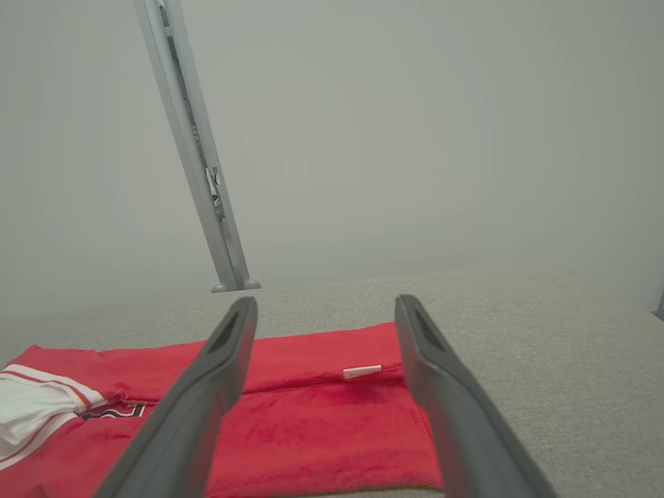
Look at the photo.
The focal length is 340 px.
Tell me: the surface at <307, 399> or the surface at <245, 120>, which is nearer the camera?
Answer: surface at <307, 399>
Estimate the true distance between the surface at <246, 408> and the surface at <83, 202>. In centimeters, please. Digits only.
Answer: 72.4
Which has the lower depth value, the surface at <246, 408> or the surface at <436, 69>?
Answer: surface at <246, 408>
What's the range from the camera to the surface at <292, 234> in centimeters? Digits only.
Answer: 75.4
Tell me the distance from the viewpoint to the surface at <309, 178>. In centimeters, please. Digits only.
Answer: 70.6
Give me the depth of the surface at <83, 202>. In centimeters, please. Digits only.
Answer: 73.1
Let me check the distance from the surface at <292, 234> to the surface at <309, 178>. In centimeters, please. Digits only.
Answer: 12.8
